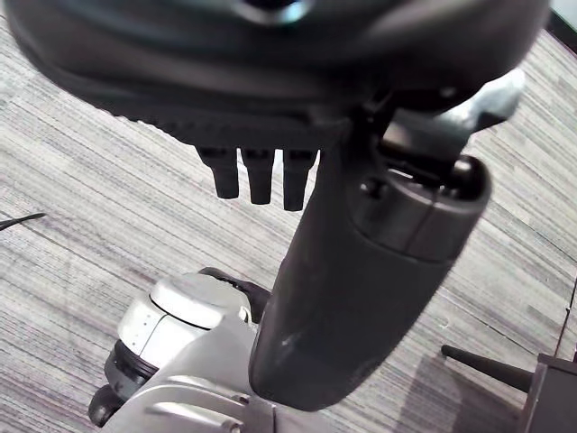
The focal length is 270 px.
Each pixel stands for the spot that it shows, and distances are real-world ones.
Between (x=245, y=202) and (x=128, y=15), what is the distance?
1.937ft

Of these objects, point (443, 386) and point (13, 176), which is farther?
point (443, 386)

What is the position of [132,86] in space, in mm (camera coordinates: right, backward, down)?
(-29, -51, -27)

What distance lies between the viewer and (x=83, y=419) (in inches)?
20.08

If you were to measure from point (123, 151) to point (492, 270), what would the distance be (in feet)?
3.256

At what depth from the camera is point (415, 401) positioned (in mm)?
655

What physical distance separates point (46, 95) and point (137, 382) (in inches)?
25.85

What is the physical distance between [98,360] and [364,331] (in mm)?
636

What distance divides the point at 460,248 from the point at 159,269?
23.61 inches

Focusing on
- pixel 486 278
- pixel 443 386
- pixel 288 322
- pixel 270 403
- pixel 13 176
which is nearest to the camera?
pixel 288 322

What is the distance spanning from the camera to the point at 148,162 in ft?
1.944

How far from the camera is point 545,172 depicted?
0.853 metres

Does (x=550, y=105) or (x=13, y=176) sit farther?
(x=550, y=105)

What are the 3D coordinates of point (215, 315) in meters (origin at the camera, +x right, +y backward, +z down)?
(-0.071, -0.260, 0.085)

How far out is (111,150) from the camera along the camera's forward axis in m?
0.580

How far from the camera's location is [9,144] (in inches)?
21.19

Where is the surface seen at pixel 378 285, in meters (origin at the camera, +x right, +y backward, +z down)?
(0.026, -0.077, 0.017)

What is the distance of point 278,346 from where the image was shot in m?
0.107

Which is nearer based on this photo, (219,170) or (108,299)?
(219,170)

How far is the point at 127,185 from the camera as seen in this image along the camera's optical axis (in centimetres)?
57.8

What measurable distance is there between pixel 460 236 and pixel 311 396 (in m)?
0.093

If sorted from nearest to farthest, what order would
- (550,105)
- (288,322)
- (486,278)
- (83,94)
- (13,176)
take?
(83,94) < (288,322) < (13,176) < (486,278) < (550,105)

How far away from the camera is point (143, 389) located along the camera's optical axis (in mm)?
134
